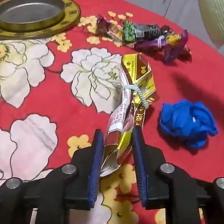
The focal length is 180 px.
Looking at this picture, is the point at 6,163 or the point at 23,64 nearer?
the point at 6,163

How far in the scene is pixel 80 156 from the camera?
0.093m

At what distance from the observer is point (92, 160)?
0.089 meters

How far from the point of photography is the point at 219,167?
184 mm

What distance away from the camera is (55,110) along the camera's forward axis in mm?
180

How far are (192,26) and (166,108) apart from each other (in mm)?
730

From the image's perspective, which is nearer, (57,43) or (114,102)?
(114,102)

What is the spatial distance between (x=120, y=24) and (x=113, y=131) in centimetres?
25.9

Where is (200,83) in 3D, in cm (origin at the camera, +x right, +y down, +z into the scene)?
(14.3, -4.3, 26.7)

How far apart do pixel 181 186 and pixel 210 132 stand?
12.5cm

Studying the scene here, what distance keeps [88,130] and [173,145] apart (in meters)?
0.092

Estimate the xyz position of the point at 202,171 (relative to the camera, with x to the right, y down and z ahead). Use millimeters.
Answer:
(97, 68, 175)

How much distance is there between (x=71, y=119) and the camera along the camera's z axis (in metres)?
0.180

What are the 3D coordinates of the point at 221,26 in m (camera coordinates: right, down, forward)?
(0.115, -0.087, 0.150)

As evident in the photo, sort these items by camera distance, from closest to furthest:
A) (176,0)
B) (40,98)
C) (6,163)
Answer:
(6,163) < (40,98) < (176,0)

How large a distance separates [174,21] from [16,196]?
35.74 inches

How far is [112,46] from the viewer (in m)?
0.268

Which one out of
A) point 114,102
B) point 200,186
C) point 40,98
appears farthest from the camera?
point 114,102

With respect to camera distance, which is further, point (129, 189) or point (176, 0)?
point (176, 0)

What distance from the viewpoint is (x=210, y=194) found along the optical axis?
66mm

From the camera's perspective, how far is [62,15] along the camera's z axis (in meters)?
0.283

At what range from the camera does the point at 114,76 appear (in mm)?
229

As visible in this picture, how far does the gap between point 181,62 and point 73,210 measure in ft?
0.898
